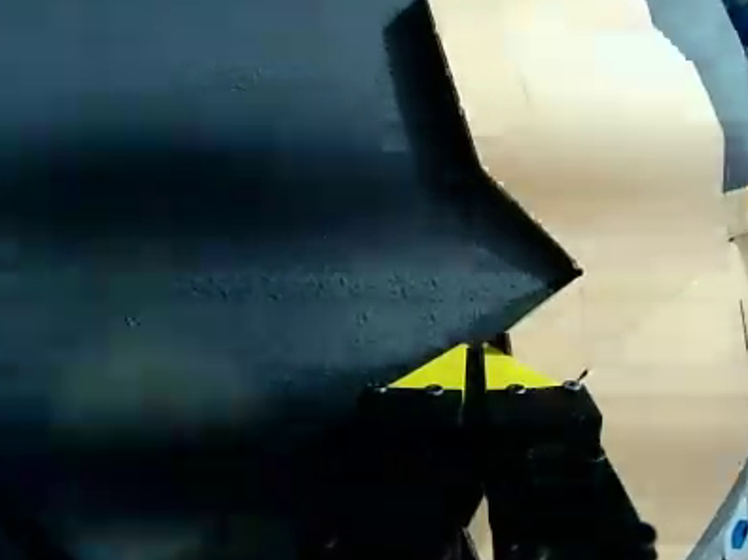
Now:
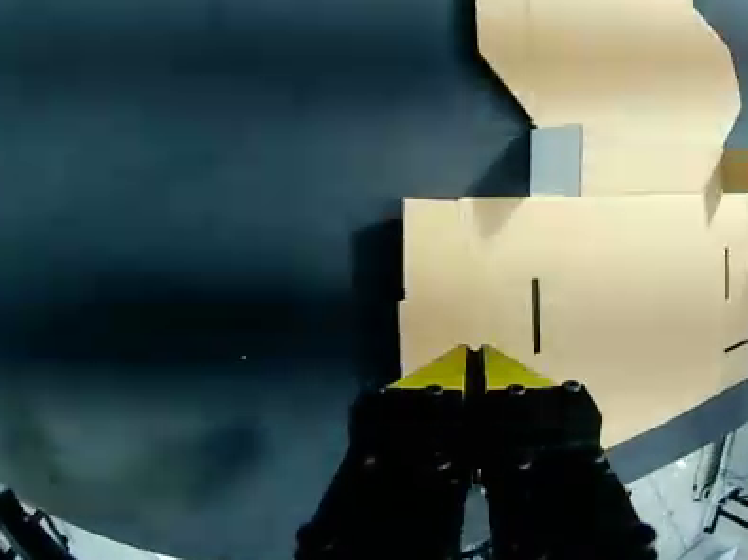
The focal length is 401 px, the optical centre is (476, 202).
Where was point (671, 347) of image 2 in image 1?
[721, 429]
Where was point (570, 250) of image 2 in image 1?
[637, 413]
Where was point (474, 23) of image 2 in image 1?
[437, 115]
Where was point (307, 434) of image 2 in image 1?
out of view
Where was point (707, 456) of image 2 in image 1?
hidden
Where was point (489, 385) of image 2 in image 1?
on the gripper
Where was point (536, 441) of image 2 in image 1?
on the gripper
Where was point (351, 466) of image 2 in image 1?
on the gripper
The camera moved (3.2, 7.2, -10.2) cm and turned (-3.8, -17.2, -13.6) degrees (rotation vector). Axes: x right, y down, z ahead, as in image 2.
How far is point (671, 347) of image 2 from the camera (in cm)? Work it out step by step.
Same point in image 1: (721, 429)
Lens distortion: too large to triangulate
Depth by eye ~ 25.9 cm
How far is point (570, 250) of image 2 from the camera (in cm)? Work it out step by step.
Same point in image 1: (637, 413)
Lens distortion: too large to triangulate
Depth by eye ~ 23.0 cm
